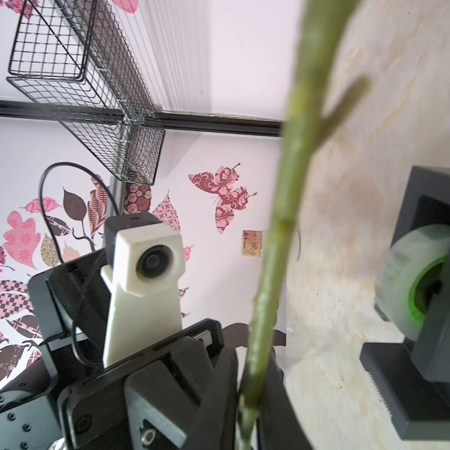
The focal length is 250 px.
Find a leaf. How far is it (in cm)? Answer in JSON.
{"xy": [23, 239], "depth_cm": 63.6}
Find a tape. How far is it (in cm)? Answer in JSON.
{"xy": [408, 282], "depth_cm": 11.0}
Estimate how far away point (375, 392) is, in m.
0.234
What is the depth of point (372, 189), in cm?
26.3
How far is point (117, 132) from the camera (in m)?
0.668
